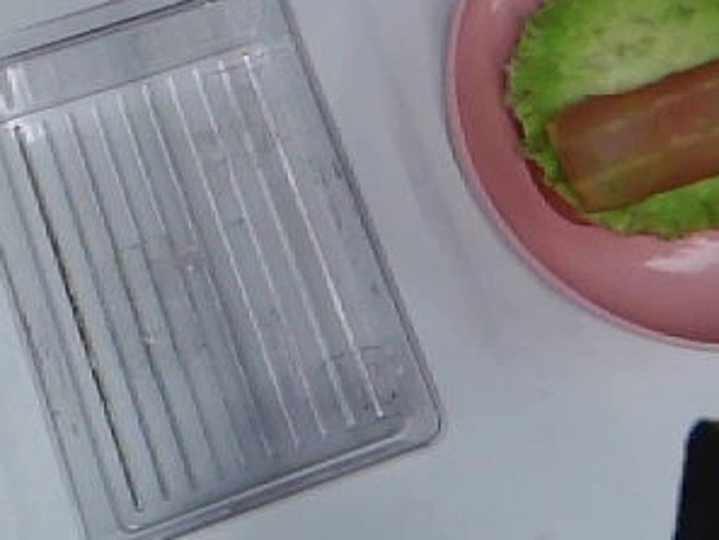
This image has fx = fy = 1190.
> The point at (6, 115) — depth? Reply in plain English.
Along the camera's viewing axis, the point at (6, 115) is 18.8 inches out.
> how far apart the point at (6, 115) and the point at (412, 492)
Reply in plain English.
The point at (412, 492) lies at a distance from the point at (6, 115) of about 8.7 inches.
> Give me the range from the camera to the point at (686, 308). Reply in plain English.
The distance from the camera to the point at (686, 308) comes out to 19.1 inches.
> How far are the point at (669, 507) and the point at (703, 163) from each other? Reply in plain English.
A straight line from the point at (669, 507) to the point at (703, 163) would be 5.3 inches long.
> Find the depth of the point at (13, 507). Reply in plain English.
In camera coordinates, the point at (13, 507) has a depth of 18.0 inches.
> For this image, determine the depth of the point at (412, 492). Reply in plain English.
The photo places the point at (412, 492) at a depth of 18.6 inches.
> Compute the depth of the point at (703, 163) in camera coordinates. Reply in plain English.
The photo places the point at (703, 163) at a depth of 18.5 inches.
